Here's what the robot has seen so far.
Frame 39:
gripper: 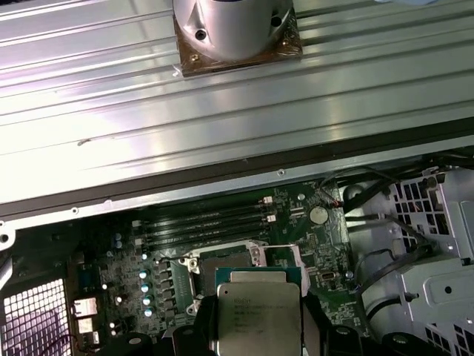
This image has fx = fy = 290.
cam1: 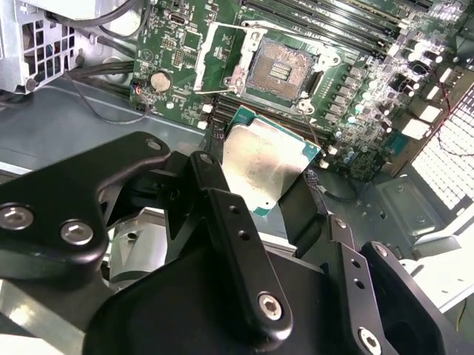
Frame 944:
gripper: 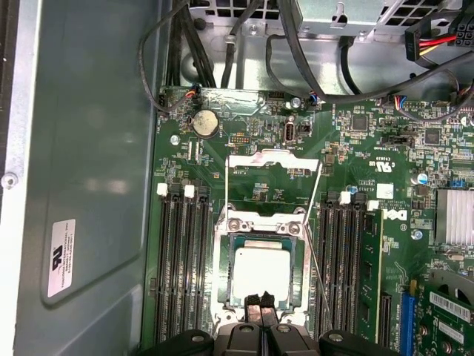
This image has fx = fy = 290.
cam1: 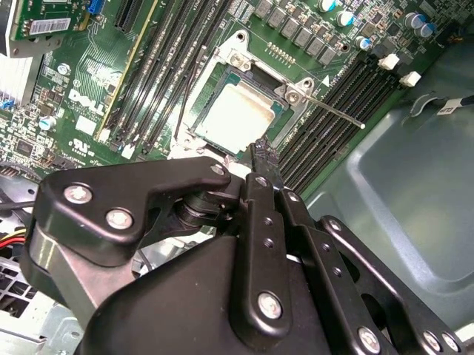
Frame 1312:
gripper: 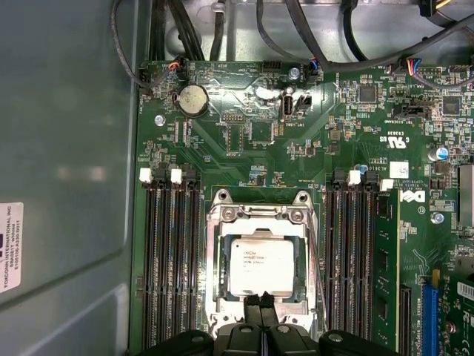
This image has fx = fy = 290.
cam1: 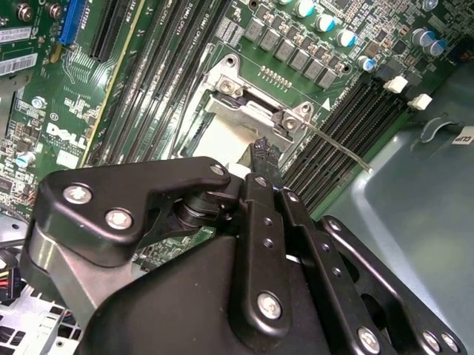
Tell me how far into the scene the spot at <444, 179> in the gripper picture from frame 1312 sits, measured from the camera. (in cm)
About 20.1 centimeters

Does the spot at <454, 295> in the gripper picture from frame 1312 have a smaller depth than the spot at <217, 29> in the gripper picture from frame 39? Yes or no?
Yes

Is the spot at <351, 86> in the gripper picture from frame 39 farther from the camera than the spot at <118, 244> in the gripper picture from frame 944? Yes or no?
Yes

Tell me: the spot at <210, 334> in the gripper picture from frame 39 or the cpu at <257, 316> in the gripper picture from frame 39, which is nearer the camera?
The spot at <210, 334> in the gripper picture from frame 39

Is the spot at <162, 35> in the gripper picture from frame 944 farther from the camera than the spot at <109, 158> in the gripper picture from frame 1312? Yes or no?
Yes

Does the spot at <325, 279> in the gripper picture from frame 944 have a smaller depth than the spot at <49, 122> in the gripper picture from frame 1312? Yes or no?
No

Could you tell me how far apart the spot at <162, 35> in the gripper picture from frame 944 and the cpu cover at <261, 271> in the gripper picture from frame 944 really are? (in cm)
About 20.2 centimeters

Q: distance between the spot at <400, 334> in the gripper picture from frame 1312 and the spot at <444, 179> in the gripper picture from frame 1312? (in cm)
About 10.9 centimeters

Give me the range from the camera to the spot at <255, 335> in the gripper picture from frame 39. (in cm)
About 14.7 centimeters

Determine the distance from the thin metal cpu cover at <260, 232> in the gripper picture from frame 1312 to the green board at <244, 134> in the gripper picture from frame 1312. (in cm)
About 6.9 centimeters

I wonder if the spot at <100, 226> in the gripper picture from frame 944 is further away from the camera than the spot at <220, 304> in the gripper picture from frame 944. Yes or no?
No

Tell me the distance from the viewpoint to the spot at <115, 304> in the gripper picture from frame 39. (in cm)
About 32.8 centimeters

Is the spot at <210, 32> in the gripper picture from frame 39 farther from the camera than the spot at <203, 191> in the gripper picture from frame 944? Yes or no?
Yes

